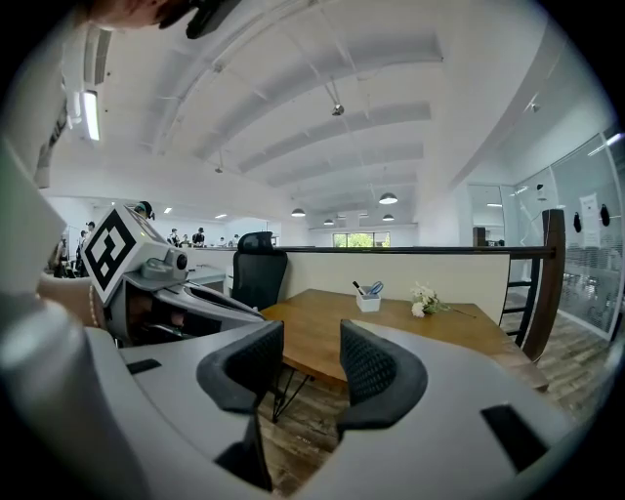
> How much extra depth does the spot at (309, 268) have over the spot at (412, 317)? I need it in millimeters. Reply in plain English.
Something like 517 millimetres.
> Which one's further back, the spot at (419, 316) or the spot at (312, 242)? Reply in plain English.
The more distant is the spot at (312, 242).
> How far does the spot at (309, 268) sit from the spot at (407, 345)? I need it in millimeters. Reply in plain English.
Just about 982 millimetres.
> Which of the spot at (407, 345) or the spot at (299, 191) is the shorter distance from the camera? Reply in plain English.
That would be the spot at (407, 345).
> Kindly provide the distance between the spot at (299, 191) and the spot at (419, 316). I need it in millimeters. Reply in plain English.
5883 millimetres or so.
